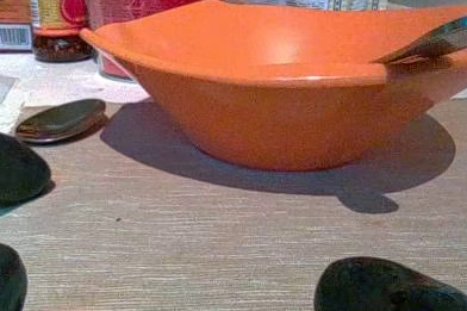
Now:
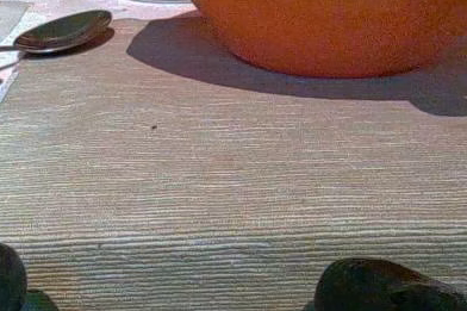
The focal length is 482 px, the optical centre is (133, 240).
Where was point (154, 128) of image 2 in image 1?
[118, 220]
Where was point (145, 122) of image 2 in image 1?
[111, 213]
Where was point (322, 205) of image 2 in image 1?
[252, 298]
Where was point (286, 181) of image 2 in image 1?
[225, 275]
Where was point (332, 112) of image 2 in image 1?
[272, 207]
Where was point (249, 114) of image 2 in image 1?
[201, 207]
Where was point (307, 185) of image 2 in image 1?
[243, 279]
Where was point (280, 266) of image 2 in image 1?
out of view
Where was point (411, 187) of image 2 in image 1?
hidden
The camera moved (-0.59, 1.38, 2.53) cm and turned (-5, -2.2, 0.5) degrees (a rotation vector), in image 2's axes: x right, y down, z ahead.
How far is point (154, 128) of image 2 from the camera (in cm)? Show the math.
In image 1: (118, 220)
Lens distortion: small
Corrected for the turn = (118, 220) rotated by (5, 2.2, -0.5) degrees = (136, 178)
Disparity in y = 178 - 128 = 50 px
Pixels from centre = 178 - 240 = -62 px
Depth = (focal length * move down - pixels from centre * move ahead) / disparity = (482 * 1.38 - (-62) * 2.53) / 50 = (665.16 - (-156.86)) / 50 = 822.02 / 50 = 16.4 cm
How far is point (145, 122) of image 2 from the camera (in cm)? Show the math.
In image 1: (111, 213)
Lens distortion: small
Corrected for the turn = (111, 213) rotated by (5, 2.2, -0.5) degrees = (129, 171)
Disparity in y = 171 - 122 = 49 px
Pixels from centre = 171 - 240 = -69 px
Depth = (focal length * move down - pixels from centre * move ahead) / disparity = (482 * 1.38 - (-69) * 2.53) / 49 = (665.16 - (-174.57)) / 49 = 839.73 / 49 = 17.1 cm
